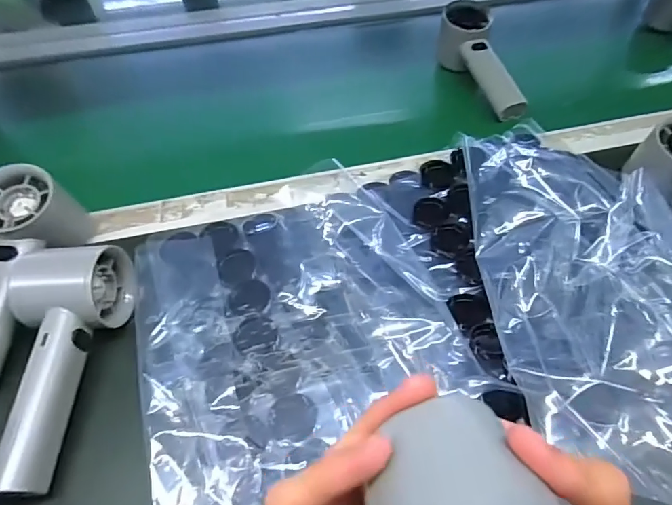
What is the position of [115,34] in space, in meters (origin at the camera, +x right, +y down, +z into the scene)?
(-0.343, -0.341, 0.775)

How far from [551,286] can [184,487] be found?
26.5cm

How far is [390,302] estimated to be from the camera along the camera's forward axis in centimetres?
33.1

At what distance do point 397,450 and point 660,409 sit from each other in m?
0.237

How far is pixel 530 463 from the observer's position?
0.132 metres

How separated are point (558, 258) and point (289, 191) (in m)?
0.238

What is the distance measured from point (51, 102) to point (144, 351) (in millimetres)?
932

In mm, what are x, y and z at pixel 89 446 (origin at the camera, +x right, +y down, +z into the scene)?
(-157, 125, 306)

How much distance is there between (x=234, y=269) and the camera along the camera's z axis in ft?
1.160

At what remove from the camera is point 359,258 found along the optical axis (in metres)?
0.357

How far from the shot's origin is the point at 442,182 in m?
0.400

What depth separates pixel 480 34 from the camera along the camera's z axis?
1.688 ft

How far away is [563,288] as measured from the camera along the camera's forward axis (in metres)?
0.309

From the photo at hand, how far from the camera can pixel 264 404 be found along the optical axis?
0.954ft

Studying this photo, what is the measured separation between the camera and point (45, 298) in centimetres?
31.6

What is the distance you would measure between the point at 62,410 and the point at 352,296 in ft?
0.647

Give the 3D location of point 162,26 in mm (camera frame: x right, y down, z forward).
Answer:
(-274, -360, 781)

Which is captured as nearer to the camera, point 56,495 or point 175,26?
point 56,495

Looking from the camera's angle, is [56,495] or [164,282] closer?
[56,495]

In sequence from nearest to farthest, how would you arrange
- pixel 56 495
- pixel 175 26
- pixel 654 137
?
1. pixel 56 495
2. pixel 654 137
3. pixel 175 26

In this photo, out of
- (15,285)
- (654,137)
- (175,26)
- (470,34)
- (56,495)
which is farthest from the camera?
(175,26)

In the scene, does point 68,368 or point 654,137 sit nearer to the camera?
point 68,368

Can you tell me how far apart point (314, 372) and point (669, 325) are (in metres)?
0.248
